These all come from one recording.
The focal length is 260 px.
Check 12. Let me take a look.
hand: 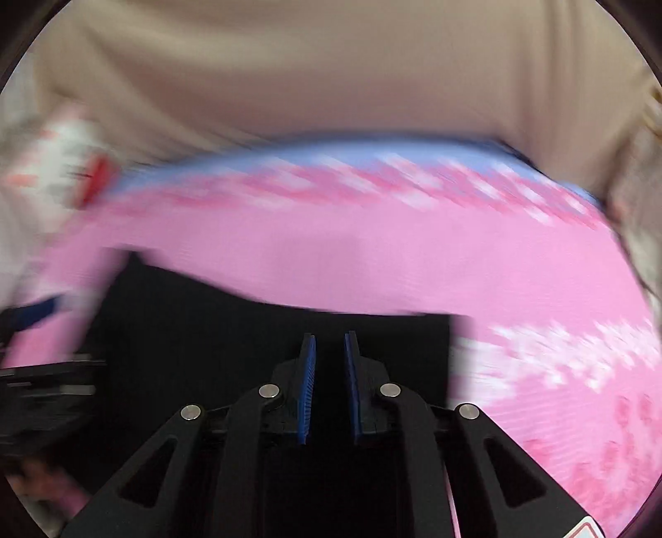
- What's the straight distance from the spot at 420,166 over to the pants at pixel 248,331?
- 30.2cm
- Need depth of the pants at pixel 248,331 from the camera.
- 16.6cm
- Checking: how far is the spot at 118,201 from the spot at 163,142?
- 16.7cm
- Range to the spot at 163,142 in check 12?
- 42.8cm
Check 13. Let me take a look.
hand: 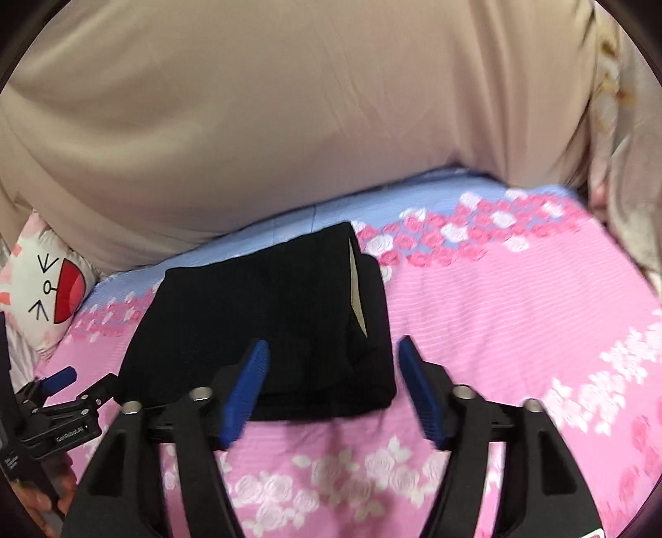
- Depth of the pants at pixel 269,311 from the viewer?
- 22.1cm
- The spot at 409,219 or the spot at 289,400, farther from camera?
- the spot at 409,219
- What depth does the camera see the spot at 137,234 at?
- 40.4cm
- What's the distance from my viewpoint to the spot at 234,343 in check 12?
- 16.2cm
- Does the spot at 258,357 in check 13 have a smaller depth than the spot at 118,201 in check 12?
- yes
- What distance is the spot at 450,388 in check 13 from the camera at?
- 7.6cm
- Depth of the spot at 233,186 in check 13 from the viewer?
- 32.7cm
